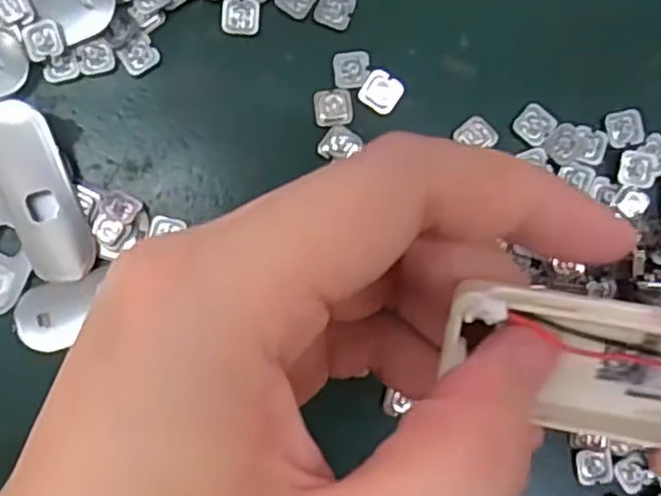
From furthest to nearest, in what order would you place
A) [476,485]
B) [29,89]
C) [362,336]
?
[29,89] > [362,336] > [476,485]

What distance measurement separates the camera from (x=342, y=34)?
0.199 metres

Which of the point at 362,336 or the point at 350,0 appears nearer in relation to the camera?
the point at 362,336

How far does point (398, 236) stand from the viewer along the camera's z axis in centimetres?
10.3

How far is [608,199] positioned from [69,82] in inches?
6.13

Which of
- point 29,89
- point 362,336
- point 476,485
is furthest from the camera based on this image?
point 29,89

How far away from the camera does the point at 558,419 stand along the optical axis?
0.128 meters

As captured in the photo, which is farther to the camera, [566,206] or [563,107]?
[563,107]

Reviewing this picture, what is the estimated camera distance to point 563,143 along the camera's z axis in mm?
201

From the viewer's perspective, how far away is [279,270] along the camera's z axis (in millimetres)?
96

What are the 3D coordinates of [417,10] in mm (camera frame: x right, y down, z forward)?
(25, -68, 202)

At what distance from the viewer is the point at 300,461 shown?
10.4 centimetres

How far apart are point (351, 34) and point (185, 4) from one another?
48mm

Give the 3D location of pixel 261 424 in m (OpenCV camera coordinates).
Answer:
(-0.010, 0.024, 0.097)

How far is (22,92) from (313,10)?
3.33 inches

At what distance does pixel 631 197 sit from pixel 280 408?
14.2 centimetres

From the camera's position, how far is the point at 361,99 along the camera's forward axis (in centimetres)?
19.8

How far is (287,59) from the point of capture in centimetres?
19.9

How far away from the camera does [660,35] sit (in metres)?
0.214

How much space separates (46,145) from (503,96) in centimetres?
12.8

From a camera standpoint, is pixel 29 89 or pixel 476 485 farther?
pixel 29 89

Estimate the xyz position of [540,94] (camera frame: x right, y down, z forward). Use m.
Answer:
(0.060, -0.044, 0.204)
